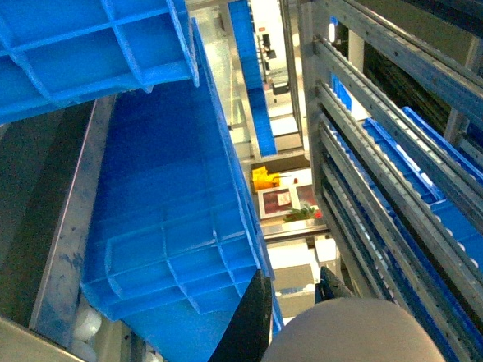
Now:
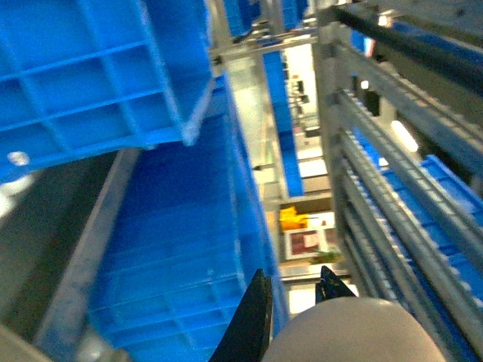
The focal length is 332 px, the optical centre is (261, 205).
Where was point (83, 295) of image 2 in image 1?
[75, 268]
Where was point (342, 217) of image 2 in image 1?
[321, 172]
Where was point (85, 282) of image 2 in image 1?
[75, 254]
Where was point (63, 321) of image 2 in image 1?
[57, 297]
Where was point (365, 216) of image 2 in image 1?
[345, 170]
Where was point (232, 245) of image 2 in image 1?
[234, 204]
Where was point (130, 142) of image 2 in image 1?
[125, 82]
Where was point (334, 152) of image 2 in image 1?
[313, 106]
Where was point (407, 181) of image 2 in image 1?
[394, 131]
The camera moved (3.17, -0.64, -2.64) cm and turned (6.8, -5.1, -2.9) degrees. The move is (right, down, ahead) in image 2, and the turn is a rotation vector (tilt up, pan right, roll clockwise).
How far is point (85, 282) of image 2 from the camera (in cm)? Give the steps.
In image 1: (75, 254)
Lens distortion: small
Corrected for the turn = (75, 254) rotated by (-6.8, 5.1, 2.9) degrees = (105, 283)
Parallax in x = 105 - 85 = 20 px
Pixels from centre = 105 - 261 = -156 px
Depth = (focal length * move right - pixels from centre * move ahead) / parallax = (332 * 3.17 - (-156) * (-2.64)) / 20 = (1052.44 - 411.84) / 20 = 640.6 / 20 = 32.0 cm
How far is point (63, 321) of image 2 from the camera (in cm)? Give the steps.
In image 1: (57, 297)
Lens distortion: small
Corrected for the turn = (57, 297) rotated by (-6.8, 5.1, 2.9) degrees = (84, 325)
Parallax in x = 84 - 63 = 21 px
Pixels from centre = 84 - 261 = -177 px
Depth = (focal length * move right - pixels from centre * move ahead) / parallax = (332 * 3.17 - (-177) * (-2.64)) / 21 = (1052.44 - 467.28) / 21 = 585.16 / 21 = 27.9 cm
